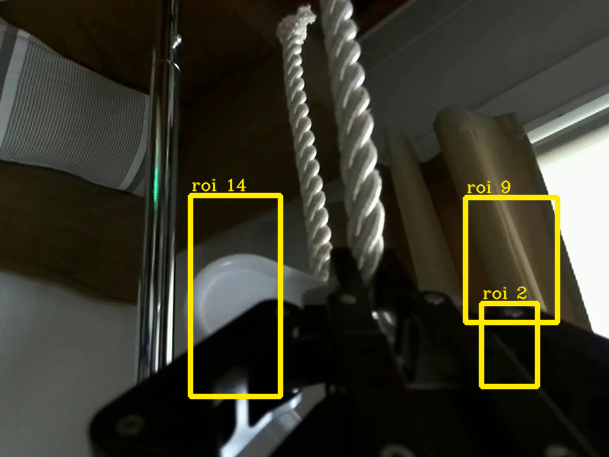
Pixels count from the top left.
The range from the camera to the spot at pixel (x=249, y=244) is 6ft.
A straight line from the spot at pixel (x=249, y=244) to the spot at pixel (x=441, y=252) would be 3ft long.
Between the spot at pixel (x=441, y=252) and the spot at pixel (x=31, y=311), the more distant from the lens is the spot at pixel (x=31, y=311).
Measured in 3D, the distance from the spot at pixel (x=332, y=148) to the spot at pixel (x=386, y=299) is 4ft.
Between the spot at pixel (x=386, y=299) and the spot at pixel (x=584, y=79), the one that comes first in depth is the spot at pixel (x=386, y=299).
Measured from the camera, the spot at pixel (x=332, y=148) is 4ft away.
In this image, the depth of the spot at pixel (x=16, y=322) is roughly 4ft.
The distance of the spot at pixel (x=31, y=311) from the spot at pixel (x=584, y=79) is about 5ft.
